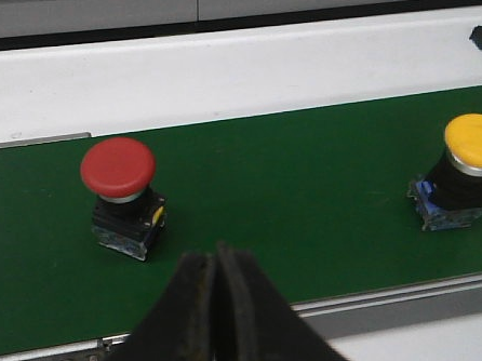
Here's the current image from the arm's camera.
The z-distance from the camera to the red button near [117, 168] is 27.8 centimetres.
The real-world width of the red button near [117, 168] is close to 3.9 centimetres.
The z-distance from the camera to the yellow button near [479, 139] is 28.5 centimetres.
